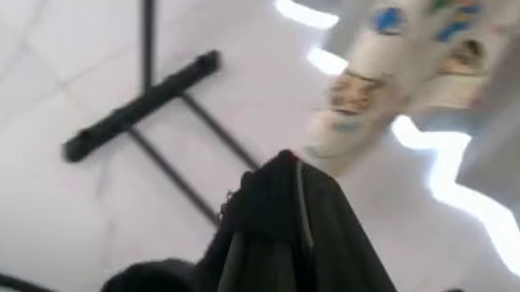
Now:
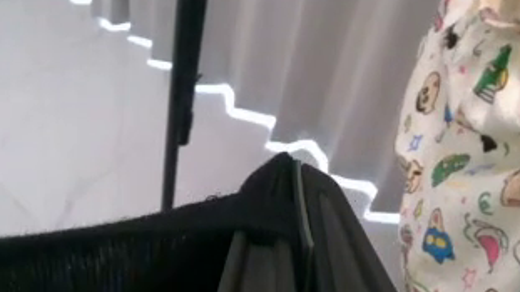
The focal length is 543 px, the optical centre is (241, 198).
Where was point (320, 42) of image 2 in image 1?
out of view
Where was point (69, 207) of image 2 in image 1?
[42, 3]
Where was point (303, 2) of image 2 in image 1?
out of view
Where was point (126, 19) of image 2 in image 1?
out of view
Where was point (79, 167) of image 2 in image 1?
out of view
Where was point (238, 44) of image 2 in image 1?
out of view
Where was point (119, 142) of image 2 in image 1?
out of view
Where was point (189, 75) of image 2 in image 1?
out of view
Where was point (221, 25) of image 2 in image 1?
out of view
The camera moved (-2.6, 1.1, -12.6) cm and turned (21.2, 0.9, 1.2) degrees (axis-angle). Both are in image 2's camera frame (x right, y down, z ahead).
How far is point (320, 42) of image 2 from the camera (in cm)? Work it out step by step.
Same point in image 1: out of view, so can't triangulate
Depth ≈ 127.5 cm
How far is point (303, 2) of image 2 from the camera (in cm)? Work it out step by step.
Same point in image 1: out of view, so can't triangulate
Depth ≈ 123.6 cm
